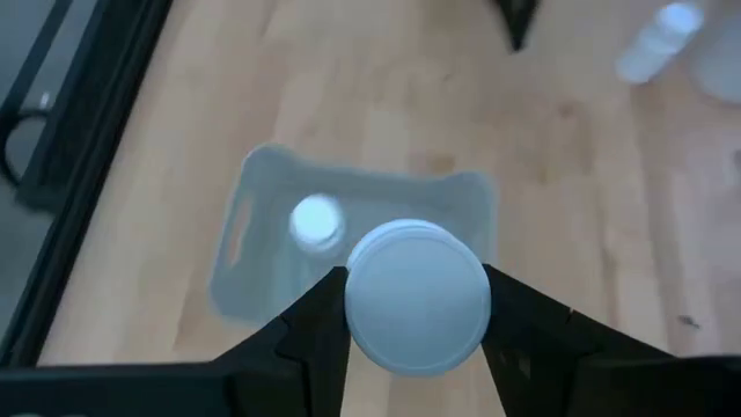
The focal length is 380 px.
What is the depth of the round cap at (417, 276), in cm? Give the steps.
True size ≈ 3.8 cm
Endpoints: (417, 220), (417, 375)
Size in the image = 375 - 220 = 155 px
Distance = focal length · true size / size in the image = 380 · 3.8 / 155 = 9.3 cm
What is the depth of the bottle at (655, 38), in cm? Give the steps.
True size ≈ 4.1 cm
Endpoints: (643, 29), (674, 54)
Size in the image = √((674 - 643)² + (54 - 29)²) = 40 px
Distance = focal length · true size / size in the image = 380 · 4.1 / 40 = 38.9 cm
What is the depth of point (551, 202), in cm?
37.0
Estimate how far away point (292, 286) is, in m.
0.34
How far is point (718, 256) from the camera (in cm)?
34.9
